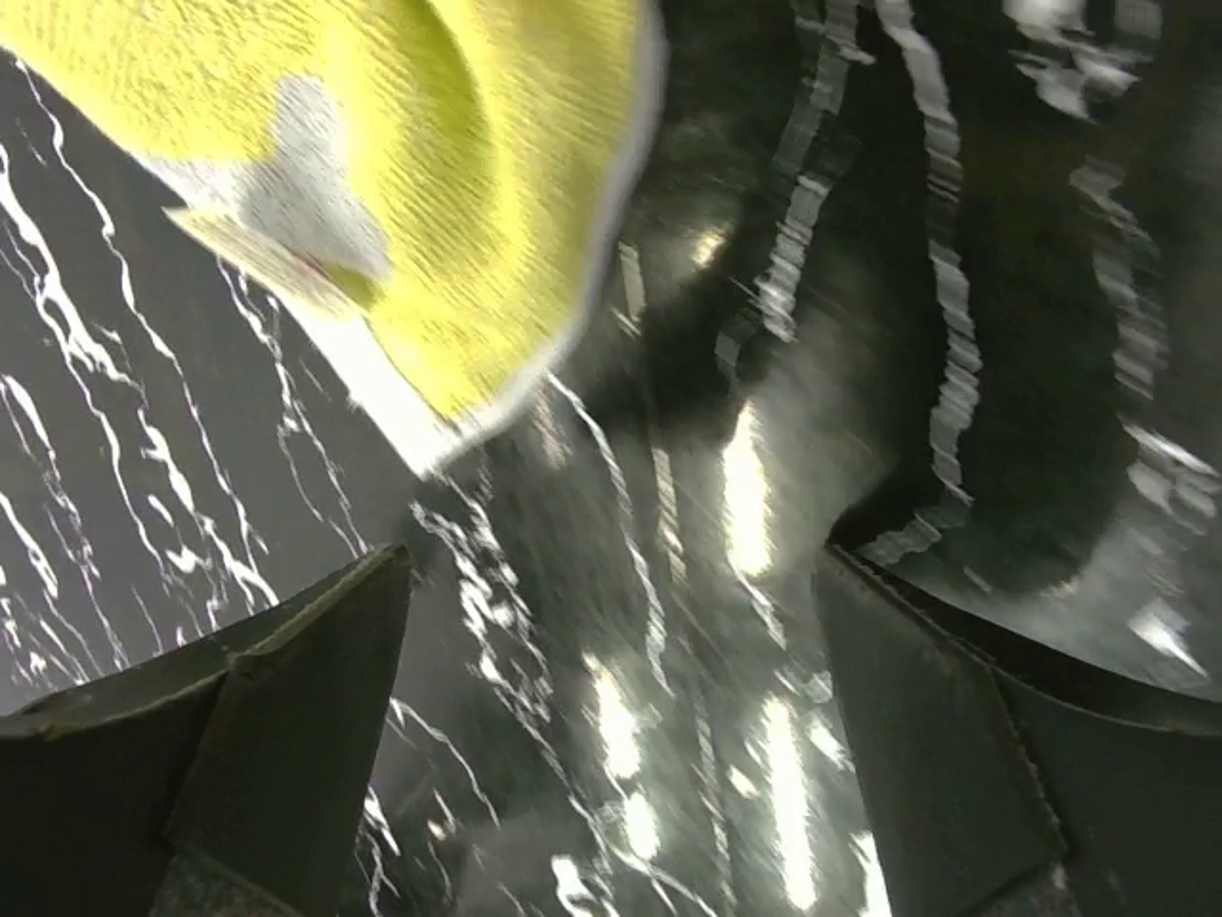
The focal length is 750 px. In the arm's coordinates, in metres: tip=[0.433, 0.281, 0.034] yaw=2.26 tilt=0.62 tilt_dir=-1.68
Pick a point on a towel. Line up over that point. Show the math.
Towel: at (417, 167)
Going straight down, the gripper lands at: (654, 515)
Error right in the picture ≈ -0.033 m
Error up in the picture ≈ 0.074 m
Picture right, in the arm's axes = (cos(yaw), sin(yaw)) = (cos(2.26), sin(2.26)) = (-0.636, 0.772)
Picture up, in the arm's axes = (-sin(yaw), cos(yaw)) = (-0.772, -0.636)
Move = error right × picture right + error up × picture up = -0.033 × (-0.636, 0.772) + 0.074 × (-0.772, -0.636) = (-0.036, -0.073) m
New position = tip + move = (0.433, 0.281) + (-0.036, -0.073) = (0.397, 0.208) m
Length of the move = √((-0.036)² + (-0.073)²) = 0.081 m
Lined up before moving (within 0.02 m)? 0.081 ≥ 0.02, so no
